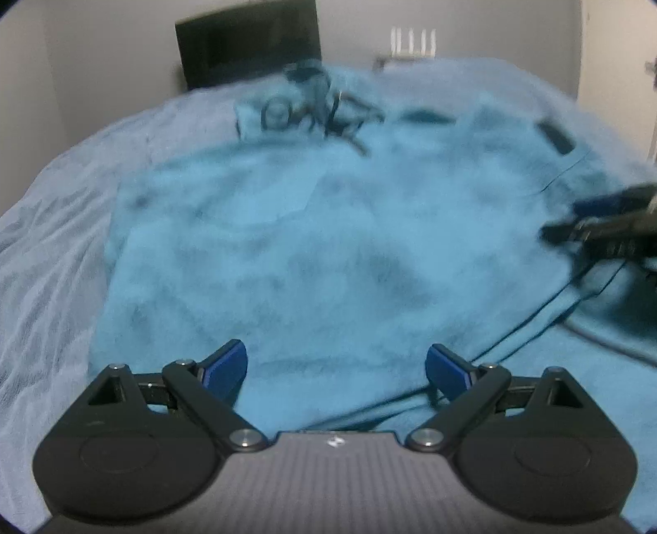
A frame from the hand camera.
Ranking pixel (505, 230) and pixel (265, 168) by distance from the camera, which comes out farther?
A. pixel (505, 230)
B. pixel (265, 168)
B.
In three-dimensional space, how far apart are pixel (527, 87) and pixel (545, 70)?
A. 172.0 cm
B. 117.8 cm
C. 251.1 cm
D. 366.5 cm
A.
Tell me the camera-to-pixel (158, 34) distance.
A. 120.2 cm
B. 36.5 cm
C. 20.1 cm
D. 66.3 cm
A.
